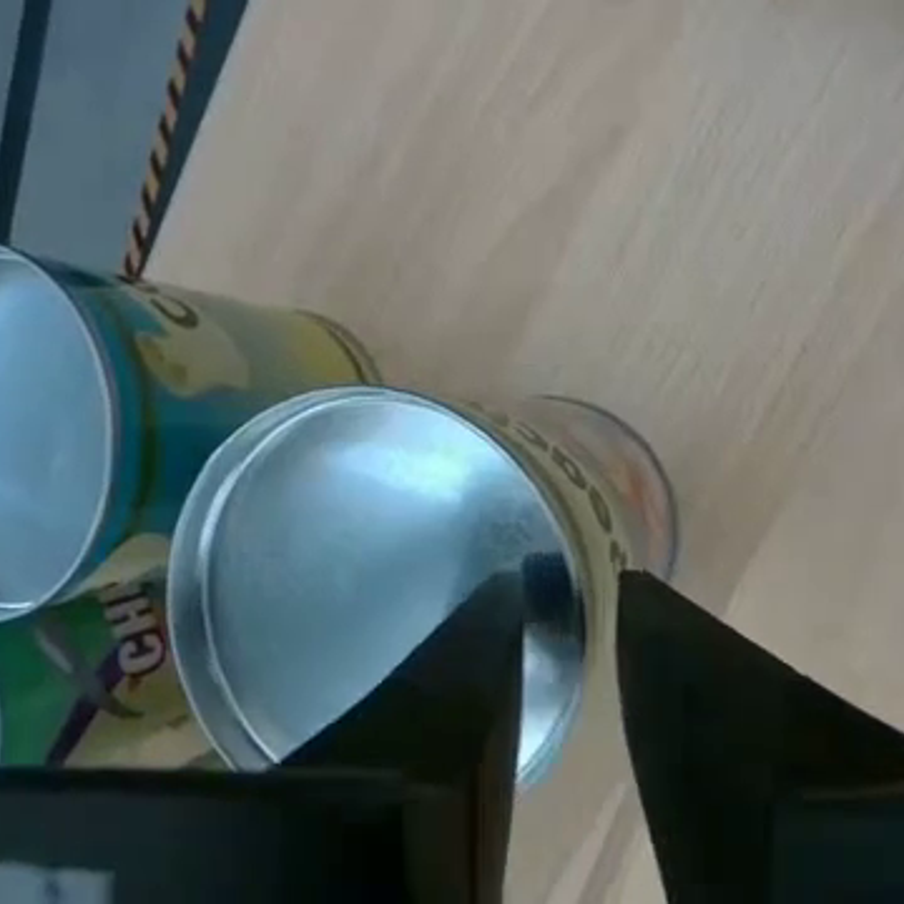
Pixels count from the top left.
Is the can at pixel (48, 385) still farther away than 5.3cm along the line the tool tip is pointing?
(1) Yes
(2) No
2
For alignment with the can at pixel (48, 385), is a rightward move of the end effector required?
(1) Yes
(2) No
2
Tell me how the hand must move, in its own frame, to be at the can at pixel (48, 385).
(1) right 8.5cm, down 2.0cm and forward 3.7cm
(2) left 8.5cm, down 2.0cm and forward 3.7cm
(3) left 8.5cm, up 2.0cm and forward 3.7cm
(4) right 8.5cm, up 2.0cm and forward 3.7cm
3
